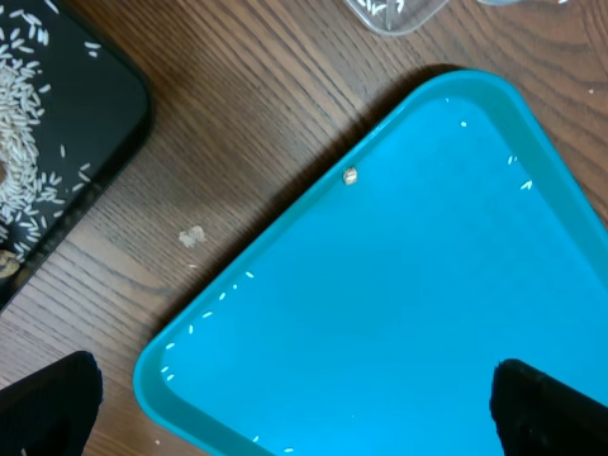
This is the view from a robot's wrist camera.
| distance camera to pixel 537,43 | 24 centimeters |
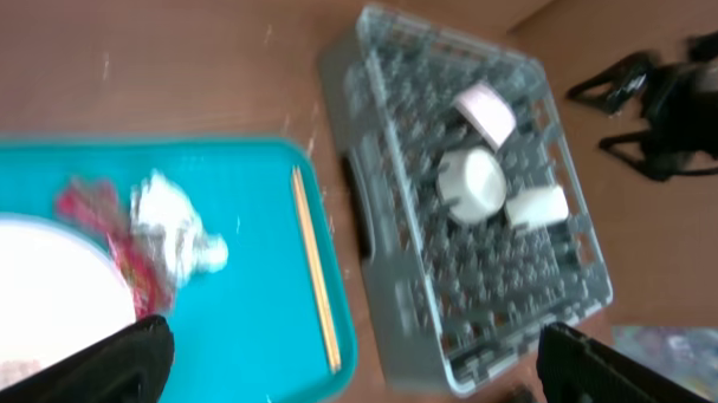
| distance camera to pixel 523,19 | 93 centimeters |
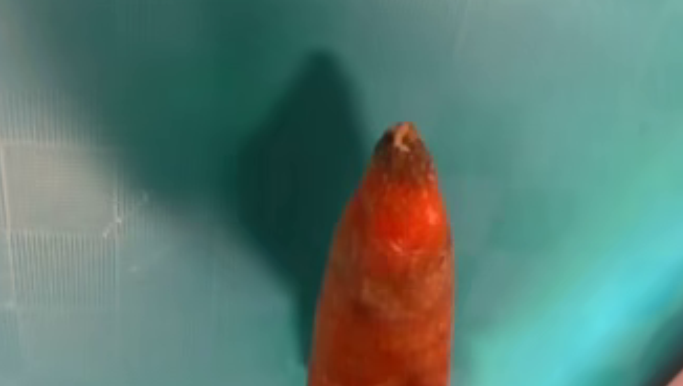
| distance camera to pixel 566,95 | 9 centimeters |
